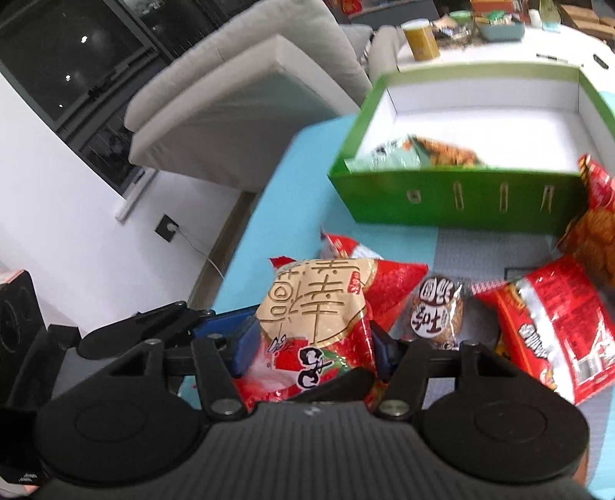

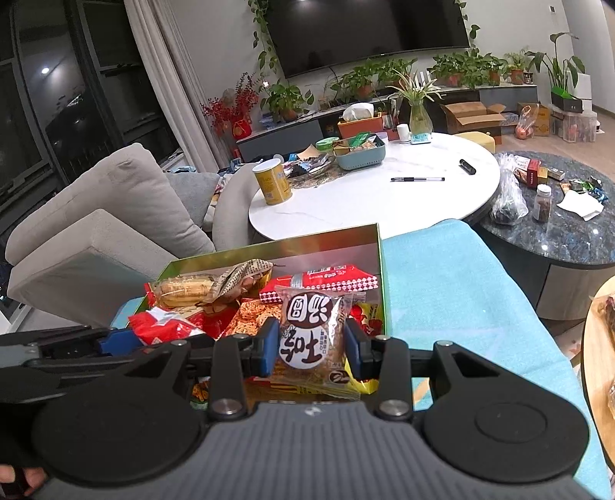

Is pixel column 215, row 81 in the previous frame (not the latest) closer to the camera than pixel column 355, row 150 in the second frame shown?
Yes

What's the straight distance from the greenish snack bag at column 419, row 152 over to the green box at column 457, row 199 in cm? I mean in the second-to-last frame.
5.3

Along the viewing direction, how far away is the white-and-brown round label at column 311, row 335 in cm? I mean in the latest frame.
13.1

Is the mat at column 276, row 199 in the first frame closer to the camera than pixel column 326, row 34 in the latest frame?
Yes

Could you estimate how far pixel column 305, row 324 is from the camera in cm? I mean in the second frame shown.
13.4

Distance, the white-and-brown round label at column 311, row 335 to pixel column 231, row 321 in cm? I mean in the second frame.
11.1

